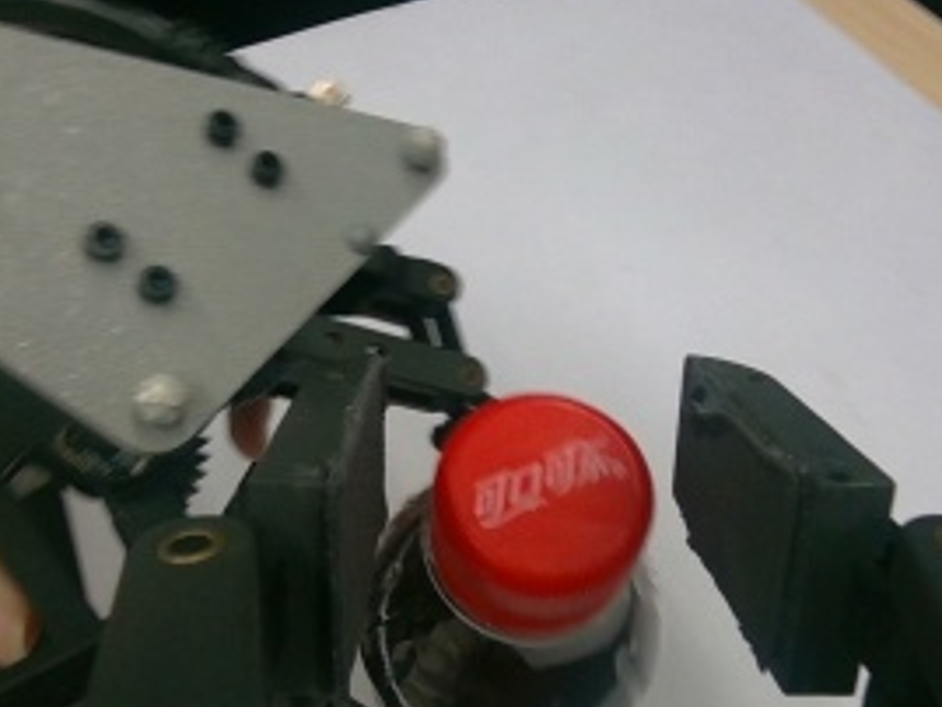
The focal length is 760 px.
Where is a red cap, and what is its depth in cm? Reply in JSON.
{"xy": [541, 523], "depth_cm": 8.7}
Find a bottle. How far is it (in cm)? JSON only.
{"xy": [523, 677], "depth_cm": 12.8}
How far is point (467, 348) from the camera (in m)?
0.34
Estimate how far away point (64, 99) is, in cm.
7.2
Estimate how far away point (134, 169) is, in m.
0.07
